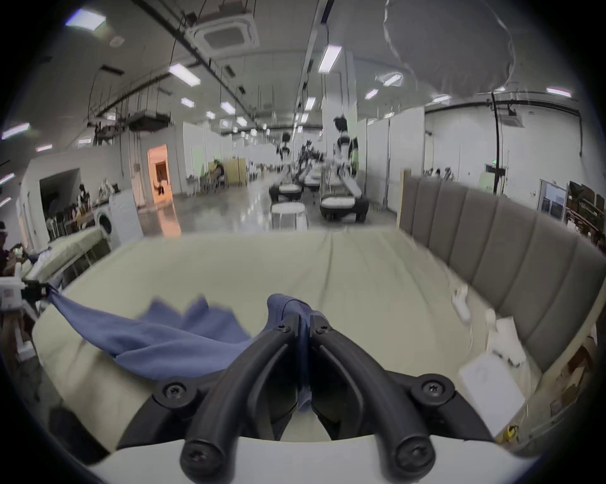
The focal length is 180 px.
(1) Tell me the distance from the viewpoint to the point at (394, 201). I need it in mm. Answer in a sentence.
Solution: The range from the camera to the point at (394, 201) is 2872 mm.
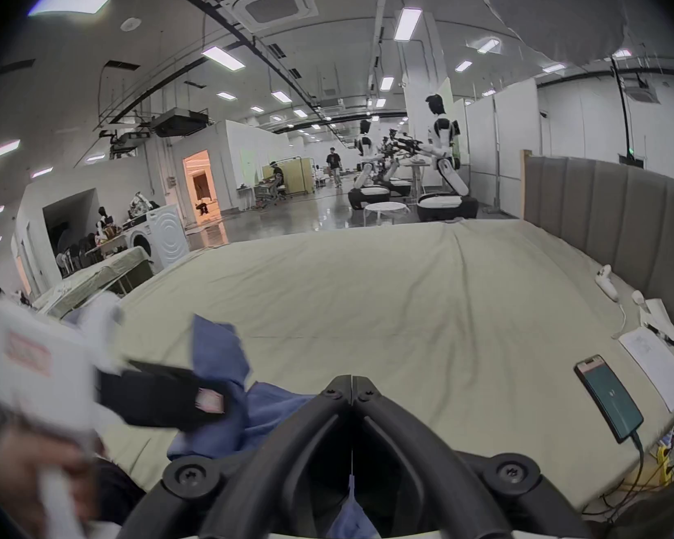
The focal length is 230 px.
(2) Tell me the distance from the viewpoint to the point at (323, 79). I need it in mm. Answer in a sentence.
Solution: The range from the camera to the point at (323, 79) is 6561 mm.
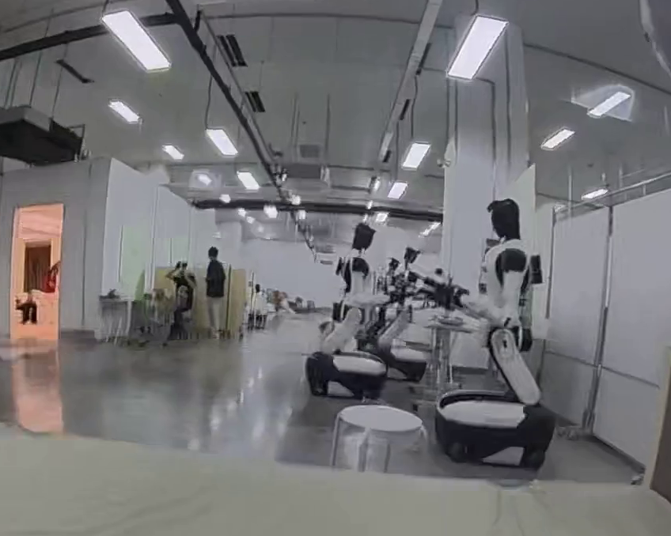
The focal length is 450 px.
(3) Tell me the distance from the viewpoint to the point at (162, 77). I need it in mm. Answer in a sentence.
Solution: The range from the camera to the point at (162, 77) is 7819 mm.
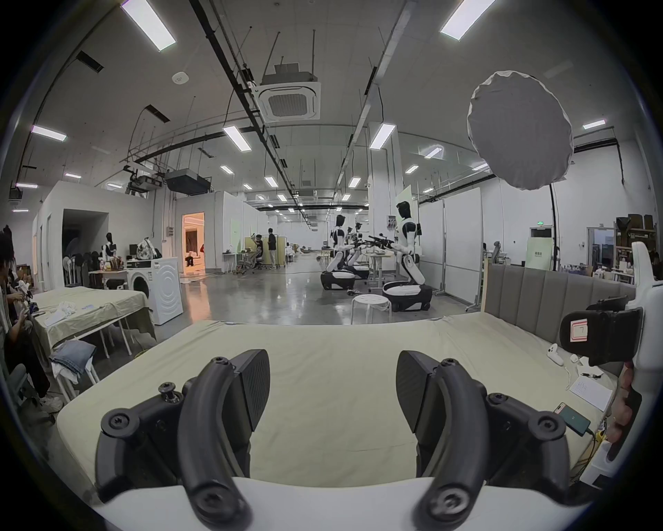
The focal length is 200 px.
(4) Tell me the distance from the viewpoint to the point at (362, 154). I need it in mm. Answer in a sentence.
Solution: The range from the camera to the point at (362, 154) is 6851 mm.
